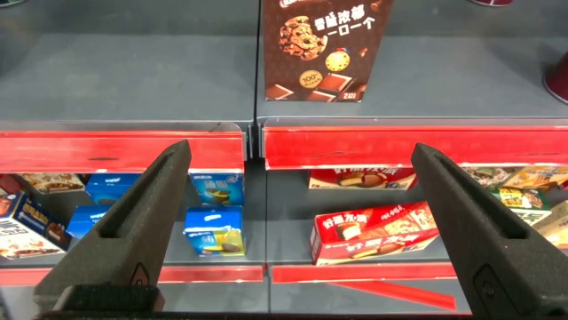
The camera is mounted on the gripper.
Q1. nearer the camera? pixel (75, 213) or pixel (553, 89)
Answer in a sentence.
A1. That's pixel (553, 89).

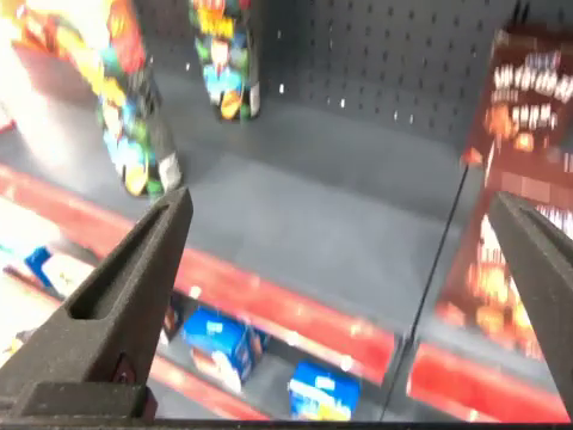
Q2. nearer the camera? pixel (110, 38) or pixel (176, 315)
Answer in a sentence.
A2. That's pixel (110, 38).

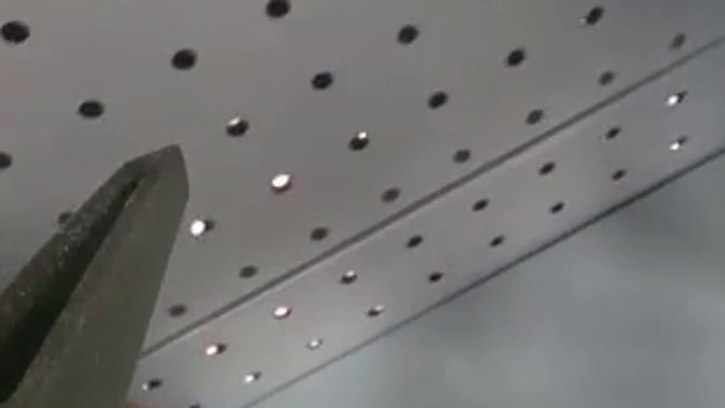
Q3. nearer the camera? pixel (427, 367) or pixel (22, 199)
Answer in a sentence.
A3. That's pixel (22, 199).

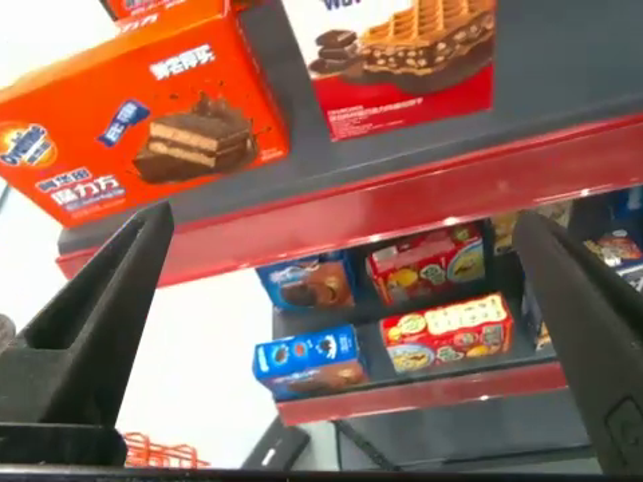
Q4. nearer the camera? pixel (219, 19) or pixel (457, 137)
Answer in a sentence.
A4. That's pixel (219, 19).

